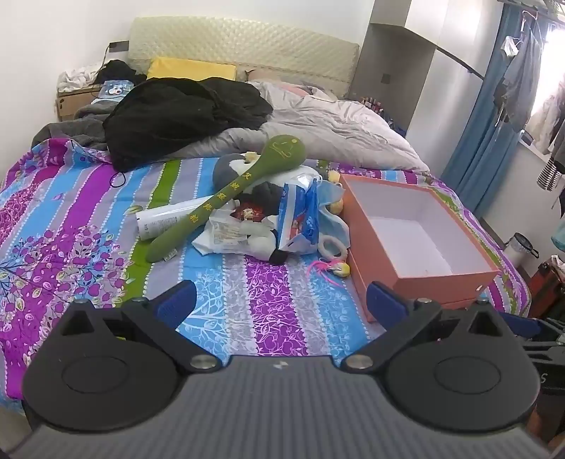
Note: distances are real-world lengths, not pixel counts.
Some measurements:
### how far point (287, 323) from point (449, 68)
229.5 cm

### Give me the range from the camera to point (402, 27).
135.4 cm

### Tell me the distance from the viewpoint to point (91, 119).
77.6 cm

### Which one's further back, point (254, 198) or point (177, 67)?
point (177, 67)

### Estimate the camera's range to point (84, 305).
7.5 cm

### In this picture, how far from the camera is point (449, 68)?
157.7 cm

